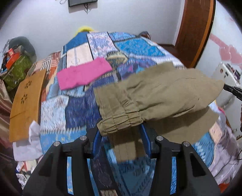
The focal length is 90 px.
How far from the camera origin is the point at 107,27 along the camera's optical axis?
3.846 feet

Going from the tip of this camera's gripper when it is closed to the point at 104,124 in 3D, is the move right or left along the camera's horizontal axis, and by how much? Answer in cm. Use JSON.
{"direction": "left", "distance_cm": 2.1}

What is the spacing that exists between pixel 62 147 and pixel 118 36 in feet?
2.520

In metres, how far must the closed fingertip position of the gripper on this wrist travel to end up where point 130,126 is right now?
0.023

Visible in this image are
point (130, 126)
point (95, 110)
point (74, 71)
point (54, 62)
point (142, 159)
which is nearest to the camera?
point (130, 126)

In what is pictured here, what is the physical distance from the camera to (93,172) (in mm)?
137

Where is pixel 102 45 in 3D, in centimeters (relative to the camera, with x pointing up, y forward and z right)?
(34.6, 53.7, -13.0)

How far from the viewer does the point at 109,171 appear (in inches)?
5.13

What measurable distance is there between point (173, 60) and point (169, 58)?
0.030 m

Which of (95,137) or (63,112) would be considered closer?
(95,137)

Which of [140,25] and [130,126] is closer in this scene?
[130,126]

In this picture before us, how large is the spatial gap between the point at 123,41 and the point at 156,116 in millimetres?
638

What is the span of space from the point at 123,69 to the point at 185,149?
1.024 ft

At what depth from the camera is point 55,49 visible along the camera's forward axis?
1049 mm

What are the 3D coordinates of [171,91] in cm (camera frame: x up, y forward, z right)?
(0.8, 12.1, 7.2)

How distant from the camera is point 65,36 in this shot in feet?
3.245

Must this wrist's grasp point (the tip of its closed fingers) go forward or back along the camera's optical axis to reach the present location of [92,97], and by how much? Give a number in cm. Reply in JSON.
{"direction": "forward", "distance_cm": 13.6}

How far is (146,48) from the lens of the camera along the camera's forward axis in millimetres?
513

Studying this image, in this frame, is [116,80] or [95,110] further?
[116,80]

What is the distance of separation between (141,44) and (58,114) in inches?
24.47

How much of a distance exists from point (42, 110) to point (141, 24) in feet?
6.145

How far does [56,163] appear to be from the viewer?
0.042 meters

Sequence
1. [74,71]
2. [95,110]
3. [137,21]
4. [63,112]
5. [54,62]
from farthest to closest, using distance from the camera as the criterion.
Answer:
[137,21], [54,62], [74,71], [63,112], [95,110]

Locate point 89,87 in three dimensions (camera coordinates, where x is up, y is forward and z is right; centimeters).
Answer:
(3.3, 31.5, -11.4)

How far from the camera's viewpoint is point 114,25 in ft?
3.887

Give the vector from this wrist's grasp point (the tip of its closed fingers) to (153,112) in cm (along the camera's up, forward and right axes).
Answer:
(1.5, -1.4, 4.2)

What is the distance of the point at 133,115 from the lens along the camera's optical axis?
0.373 feet
